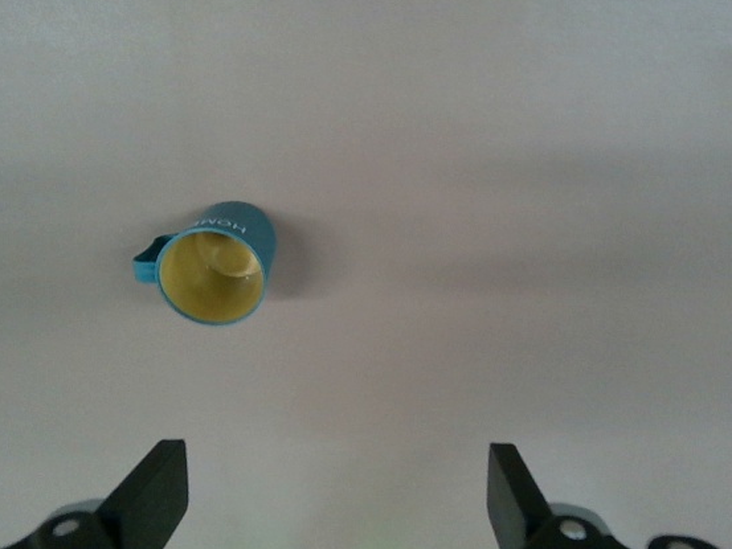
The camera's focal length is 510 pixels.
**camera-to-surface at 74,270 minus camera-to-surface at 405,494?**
-119 mm

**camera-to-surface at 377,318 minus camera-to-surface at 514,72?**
85 mm

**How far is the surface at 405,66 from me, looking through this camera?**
427 mm

